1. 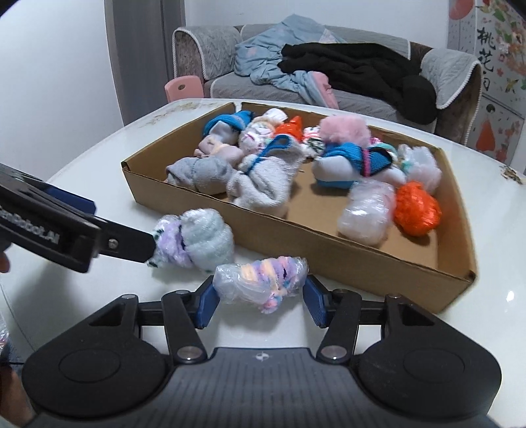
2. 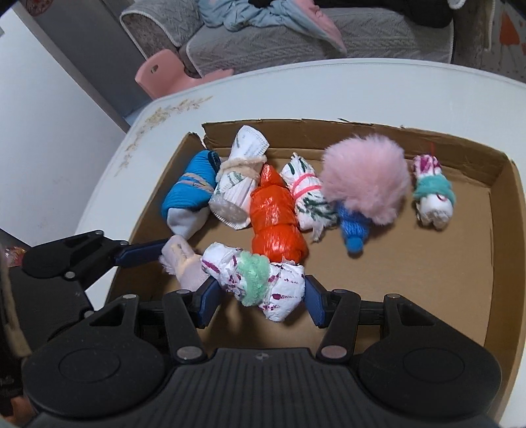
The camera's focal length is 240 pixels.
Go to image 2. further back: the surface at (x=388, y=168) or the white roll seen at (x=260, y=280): the surface at (x=388, y=168)
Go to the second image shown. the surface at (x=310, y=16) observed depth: 606 millimetres
